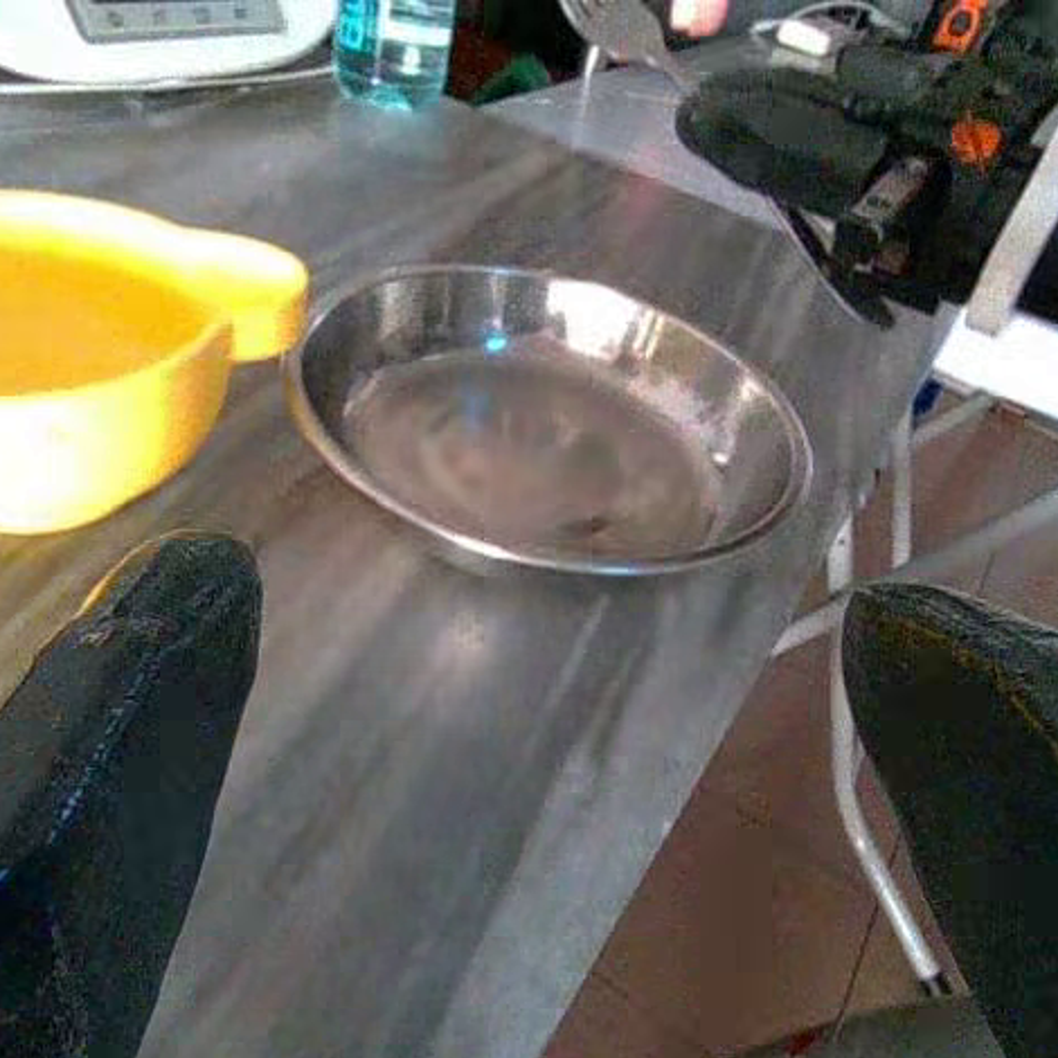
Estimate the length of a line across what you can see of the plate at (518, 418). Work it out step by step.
True span ≈ 15.9 cm
Edges: (288, 395), (808, 448)
Apparent span = √((808 − 288)² + (448 − 395)²) = 523 px
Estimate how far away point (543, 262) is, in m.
0.430
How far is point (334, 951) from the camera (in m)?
0.173
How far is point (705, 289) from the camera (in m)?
0.446
